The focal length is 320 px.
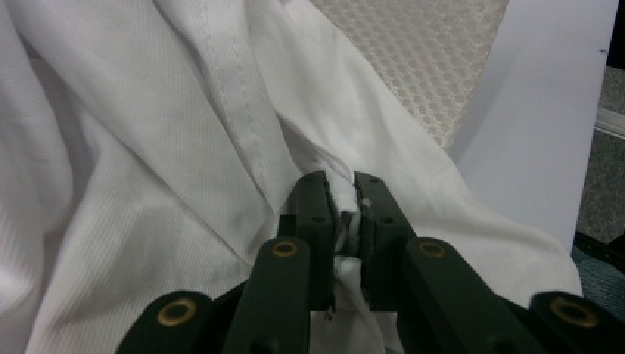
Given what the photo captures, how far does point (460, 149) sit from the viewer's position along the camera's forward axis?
12.0 centimetres

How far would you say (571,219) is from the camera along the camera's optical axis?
10.7cm

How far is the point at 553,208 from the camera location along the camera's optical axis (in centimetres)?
10.9

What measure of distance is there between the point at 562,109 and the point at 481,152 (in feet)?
0.139

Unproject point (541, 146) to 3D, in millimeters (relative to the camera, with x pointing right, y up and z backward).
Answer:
(87, 11, -120)

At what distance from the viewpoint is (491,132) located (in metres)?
0.124

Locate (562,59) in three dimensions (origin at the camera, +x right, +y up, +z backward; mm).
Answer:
(110, 52, -140)

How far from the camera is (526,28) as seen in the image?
0.150 meters

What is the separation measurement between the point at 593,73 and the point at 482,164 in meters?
0.073

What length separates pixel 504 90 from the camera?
13.3 centimetres

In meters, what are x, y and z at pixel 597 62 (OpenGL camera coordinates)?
(0.125, 0.050, -0.139)

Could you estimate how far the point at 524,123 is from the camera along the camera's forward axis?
12.5 centimetres

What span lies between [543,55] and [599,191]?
95.8cm

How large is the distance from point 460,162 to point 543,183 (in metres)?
0.029

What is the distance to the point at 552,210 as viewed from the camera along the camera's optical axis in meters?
0.109

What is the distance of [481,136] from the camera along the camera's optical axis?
4.83 inches
